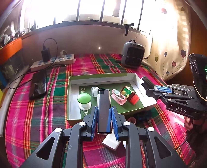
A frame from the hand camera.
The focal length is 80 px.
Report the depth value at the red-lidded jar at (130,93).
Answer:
22 cm
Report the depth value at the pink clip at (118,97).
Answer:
21 cm
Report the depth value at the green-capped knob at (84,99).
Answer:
18 cm
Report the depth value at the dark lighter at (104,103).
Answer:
12 cm
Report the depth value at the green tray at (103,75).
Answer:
26 cm
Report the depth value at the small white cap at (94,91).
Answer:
21 cm
